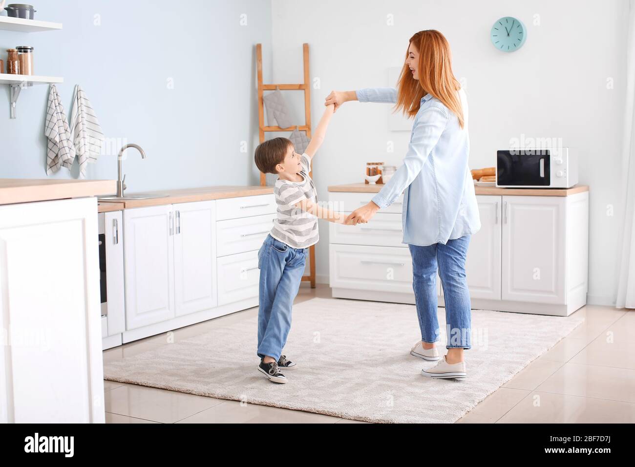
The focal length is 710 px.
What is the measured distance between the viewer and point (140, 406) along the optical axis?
2.74 m

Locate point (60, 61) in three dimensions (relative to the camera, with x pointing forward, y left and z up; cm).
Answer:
(383, 139, 93)

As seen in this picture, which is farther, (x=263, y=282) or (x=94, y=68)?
(x=94, y=68)

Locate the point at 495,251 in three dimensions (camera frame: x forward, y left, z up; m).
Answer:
(4.30, -1.08, -0.11)

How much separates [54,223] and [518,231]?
2.99 m

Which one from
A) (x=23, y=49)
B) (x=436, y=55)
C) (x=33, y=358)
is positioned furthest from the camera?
(x=23, y=49)

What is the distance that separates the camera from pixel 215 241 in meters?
4.26

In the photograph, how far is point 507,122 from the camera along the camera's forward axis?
4711 millimetres

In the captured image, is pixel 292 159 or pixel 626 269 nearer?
pixel 292 159

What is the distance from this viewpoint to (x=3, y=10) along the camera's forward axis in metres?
3.47

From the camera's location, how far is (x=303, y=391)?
9.27 feet

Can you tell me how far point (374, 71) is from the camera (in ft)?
17.0

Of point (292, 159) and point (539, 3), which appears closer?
point (292, 159)

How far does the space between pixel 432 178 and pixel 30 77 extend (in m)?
2.01

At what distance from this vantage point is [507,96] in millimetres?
4699

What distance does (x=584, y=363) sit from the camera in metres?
3.22

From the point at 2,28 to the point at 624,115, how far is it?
11.5 ft

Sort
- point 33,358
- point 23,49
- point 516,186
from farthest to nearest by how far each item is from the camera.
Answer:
point 516,186 > point 23,49 > point 33,358

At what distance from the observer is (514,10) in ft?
15.2

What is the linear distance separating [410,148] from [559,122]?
7.17ft

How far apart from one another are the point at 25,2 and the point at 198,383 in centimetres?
214

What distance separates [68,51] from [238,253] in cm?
153

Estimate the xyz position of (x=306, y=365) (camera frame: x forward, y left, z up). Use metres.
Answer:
(3.20, 0.05, -0.60)
